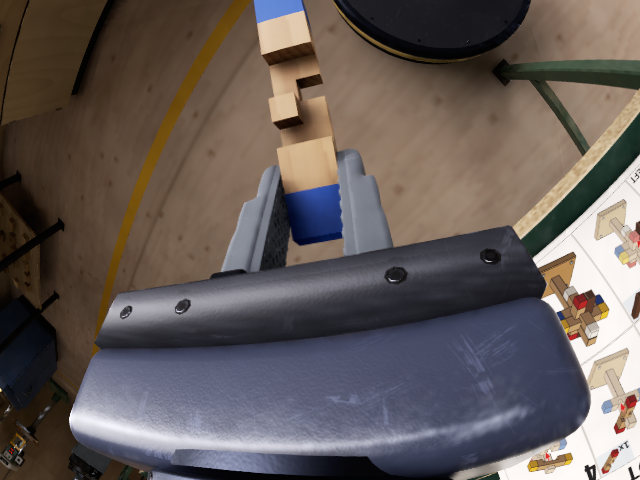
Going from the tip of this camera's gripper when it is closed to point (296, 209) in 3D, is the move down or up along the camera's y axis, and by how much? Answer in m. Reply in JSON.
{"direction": "down", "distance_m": 0.019}

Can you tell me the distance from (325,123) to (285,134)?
0.068 ft

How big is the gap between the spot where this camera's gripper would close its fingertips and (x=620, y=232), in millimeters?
347

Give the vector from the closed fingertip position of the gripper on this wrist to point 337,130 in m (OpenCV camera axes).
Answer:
(0.063, -0.347, 0.887)

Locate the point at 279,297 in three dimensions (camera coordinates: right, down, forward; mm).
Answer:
(-9, 12, 65)

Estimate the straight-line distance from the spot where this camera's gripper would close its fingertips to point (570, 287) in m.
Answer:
0.32

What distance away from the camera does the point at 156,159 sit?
120.5 centimetres

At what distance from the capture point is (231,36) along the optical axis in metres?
0.93

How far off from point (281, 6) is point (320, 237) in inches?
4.93

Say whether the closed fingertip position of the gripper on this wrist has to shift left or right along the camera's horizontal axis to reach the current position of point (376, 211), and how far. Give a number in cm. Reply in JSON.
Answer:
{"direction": "right", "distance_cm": 2.1}

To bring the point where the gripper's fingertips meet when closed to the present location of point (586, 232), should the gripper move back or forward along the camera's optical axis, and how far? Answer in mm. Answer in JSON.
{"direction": "forward", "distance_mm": 116}

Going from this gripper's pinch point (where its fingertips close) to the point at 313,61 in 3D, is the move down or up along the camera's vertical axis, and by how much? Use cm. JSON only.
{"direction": "up", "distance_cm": 6.1}

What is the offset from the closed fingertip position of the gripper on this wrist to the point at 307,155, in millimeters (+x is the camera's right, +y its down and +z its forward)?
(-3, -5, -16)

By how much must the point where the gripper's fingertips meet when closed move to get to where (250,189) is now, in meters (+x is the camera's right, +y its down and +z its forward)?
(-0.271, -0.166, 1.049)

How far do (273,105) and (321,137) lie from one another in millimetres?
28

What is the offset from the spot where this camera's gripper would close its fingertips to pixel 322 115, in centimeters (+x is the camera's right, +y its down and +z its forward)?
(0.4, -2.9, -0.5)

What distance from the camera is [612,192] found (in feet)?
0.82

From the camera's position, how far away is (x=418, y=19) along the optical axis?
0.62m

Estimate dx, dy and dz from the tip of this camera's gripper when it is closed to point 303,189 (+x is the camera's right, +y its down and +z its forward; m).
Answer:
(-0.005, 0.010, -0.015)

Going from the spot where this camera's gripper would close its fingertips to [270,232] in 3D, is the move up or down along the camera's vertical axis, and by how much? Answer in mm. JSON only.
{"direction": "down", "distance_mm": 30}
